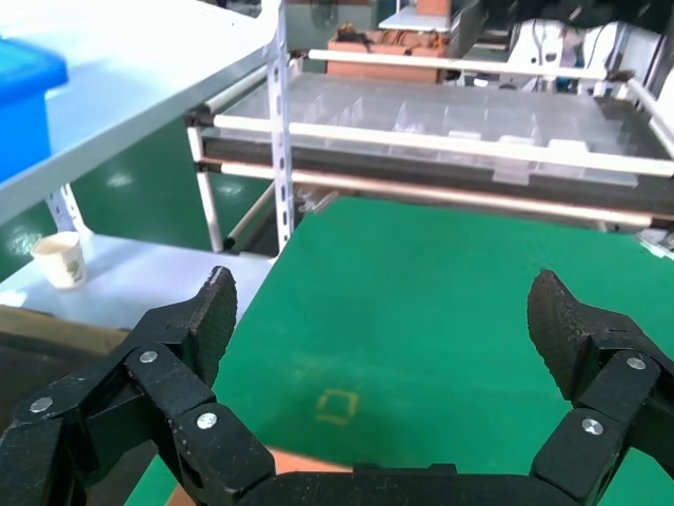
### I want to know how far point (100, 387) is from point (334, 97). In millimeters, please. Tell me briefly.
Between point (100, 387) and point (334, 97), the distance is 1209 millimeters.

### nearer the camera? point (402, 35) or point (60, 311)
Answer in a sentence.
Checking point (402, 35) against point (60, 311), the one with less depth is point (60, 311).

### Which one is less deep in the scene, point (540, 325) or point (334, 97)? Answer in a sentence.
For point (540, 325) versus point (334, 97), closer to the camera is point (540, 325).

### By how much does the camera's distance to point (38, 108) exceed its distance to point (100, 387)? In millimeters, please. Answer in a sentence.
Point (38, 108) sits deeper in the scene than point (100, 387), by 171 millimeters.

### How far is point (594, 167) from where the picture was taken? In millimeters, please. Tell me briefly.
By my estimate, point (594, 167) is 854 millimeters from the camera.

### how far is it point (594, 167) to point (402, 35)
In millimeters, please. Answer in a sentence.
The segment joining point (594, 167) and point (402, 35) has a length of 1084 millimeters.

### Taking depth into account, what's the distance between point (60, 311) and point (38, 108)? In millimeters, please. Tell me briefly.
distance from point (60, 311) to point (38, 108) is roughly 572 millimeters

